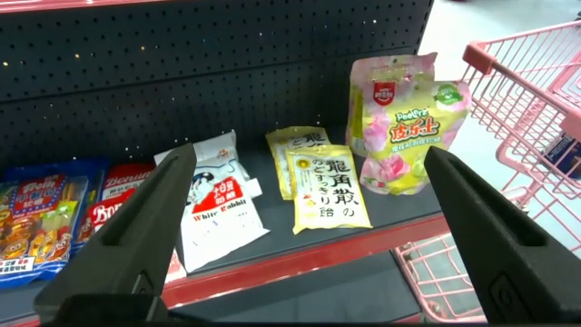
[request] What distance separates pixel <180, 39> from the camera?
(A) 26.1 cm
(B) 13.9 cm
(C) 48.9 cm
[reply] C
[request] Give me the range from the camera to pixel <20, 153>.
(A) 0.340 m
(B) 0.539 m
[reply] B
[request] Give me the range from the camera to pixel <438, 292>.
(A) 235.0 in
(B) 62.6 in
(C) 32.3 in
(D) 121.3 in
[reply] C
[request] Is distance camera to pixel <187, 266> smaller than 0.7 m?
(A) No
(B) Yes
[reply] B
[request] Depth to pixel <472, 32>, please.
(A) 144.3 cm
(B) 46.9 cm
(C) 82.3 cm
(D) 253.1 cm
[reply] D
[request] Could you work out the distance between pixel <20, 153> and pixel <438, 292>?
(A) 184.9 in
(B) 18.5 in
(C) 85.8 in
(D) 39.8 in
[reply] D
